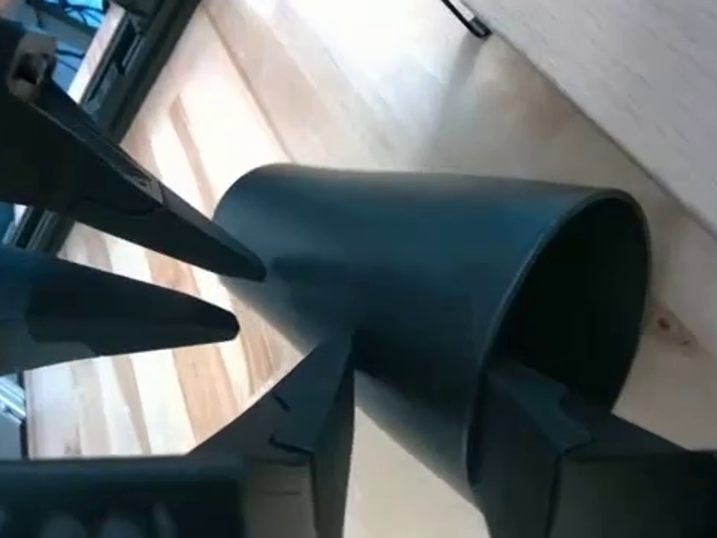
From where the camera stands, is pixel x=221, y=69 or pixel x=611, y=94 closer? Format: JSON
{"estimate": "pixel x=611, y=94"}
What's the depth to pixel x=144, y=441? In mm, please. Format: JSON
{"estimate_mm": 306}
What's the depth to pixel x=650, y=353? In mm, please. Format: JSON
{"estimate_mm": 133}
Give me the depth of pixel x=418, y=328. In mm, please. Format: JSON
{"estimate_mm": 96}
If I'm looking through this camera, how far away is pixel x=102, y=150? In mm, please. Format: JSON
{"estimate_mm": 113}
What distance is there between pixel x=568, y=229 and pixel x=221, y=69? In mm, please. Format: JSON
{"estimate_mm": 276}
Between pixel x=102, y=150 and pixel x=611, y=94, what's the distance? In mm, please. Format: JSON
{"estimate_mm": 147}
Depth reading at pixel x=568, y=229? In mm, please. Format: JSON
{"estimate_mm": 131}
